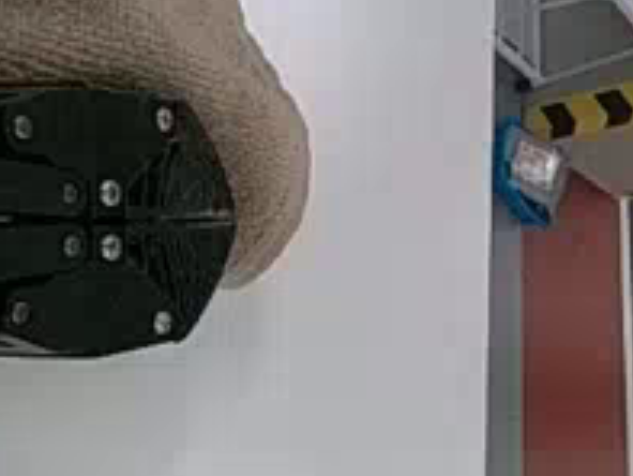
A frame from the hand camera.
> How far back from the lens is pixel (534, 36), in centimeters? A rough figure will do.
213 centimeters, roughly.
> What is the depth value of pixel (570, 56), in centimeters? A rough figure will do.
Estimated at 206 centimeters.
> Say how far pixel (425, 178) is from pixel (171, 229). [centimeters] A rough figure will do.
The distance is about 19 centimeters.
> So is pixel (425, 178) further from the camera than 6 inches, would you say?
yes
